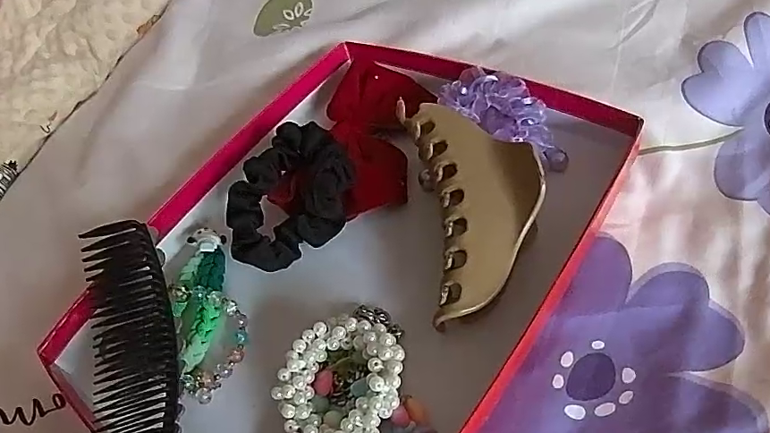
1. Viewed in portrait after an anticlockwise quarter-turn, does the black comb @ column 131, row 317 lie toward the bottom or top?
Bottom.
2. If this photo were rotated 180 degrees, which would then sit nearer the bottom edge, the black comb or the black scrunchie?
The black scrunchie.
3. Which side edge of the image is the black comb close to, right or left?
Left.
